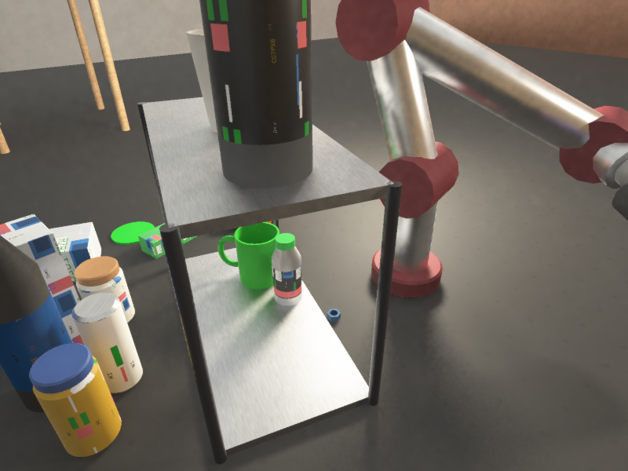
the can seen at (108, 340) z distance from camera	503 mm
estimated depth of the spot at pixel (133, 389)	556 mm
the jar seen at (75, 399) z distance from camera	429 mm
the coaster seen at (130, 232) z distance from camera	897 mm
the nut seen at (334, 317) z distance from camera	658 mm
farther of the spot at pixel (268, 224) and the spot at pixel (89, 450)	the spot at pixel (268, 224)
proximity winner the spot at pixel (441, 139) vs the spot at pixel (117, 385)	the spot at pixel (117, 385)
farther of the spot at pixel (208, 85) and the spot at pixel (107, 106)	the spot at pixel (107, 106)
